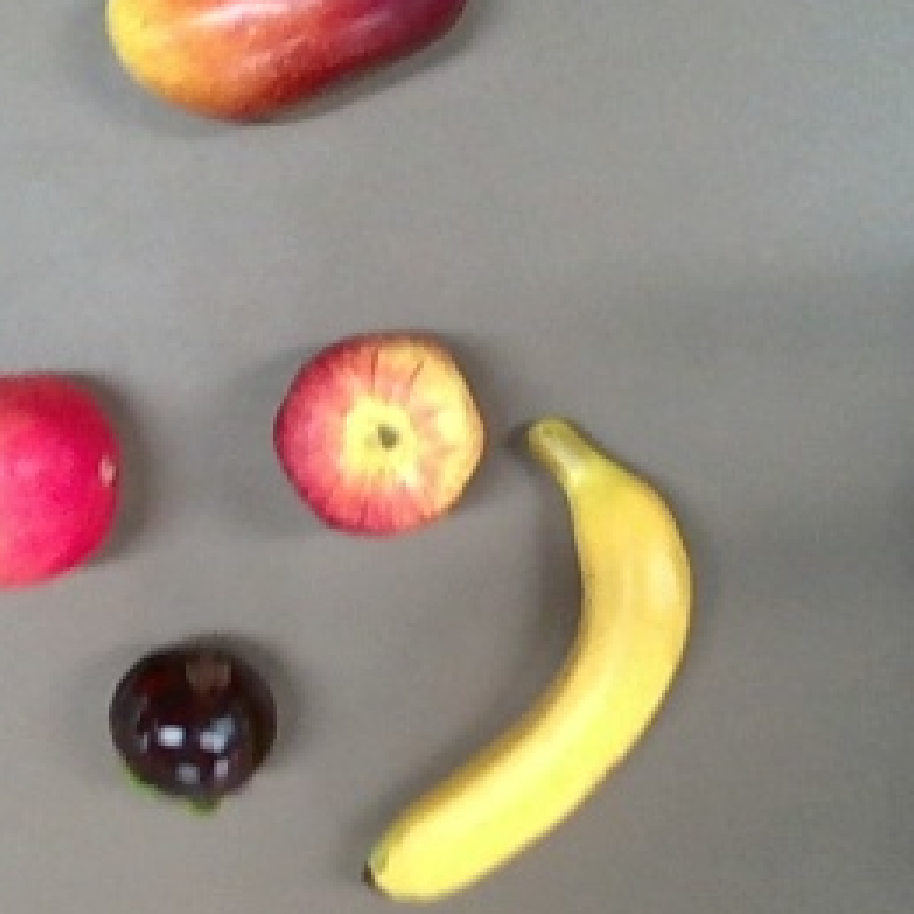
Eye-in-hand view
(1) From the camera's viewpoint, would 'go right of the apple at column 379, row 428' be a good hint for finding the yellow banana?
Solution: yes
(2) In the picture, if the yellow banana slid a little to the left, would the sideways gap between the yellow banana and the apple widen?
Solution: no
